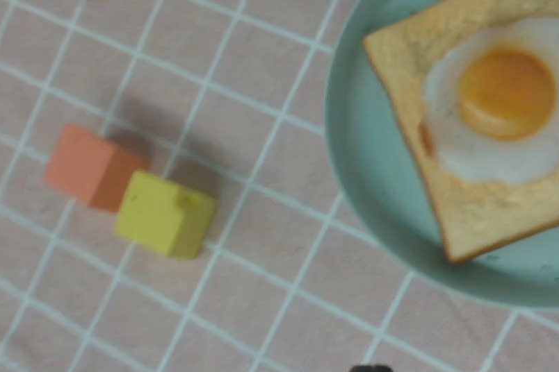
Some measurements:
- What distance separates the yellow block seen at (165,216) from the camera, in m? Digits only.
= 0.314
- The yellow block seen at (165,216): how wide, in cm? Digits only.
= 4.7
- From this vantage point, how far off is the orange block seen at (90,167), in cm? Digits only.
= 32.8
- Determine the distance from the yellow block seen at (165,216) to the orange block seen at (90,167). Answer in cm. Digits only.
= 5.0
